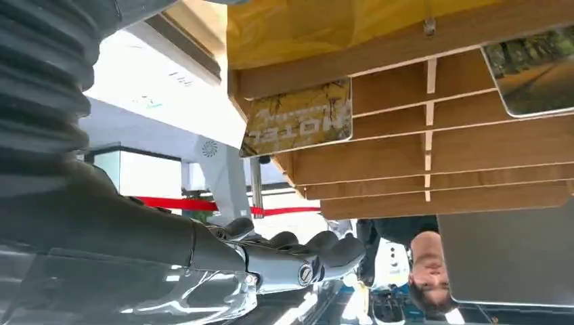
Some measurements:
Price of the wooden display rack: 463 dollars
**Please tell me the depth of the card seen at (298, 126) as seen from the camera.**
The distance from the camera to the card seen at (298, 126) is 0.137 m.

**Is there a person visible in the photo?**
Yes, a person can be seen in the background.

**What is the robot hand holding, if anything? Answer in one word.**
Nothing

**Between pixel (459, 291) and the card seen at (298, 126), what's the distance?**
The distance from pixel (459, 291) to the card seen at (298, 126) is 0.292 m.

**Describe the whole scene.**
The view appears upside down, with a dark robotic hand and arm on the left and a wooden structure with slats or shelves across the top. Picture cards are near the wood, one of them with the word HOTEL on it. Behind them is a bright indoor space with a red band.

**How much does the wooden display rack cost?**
The wooden display rack costs 463 dollars.

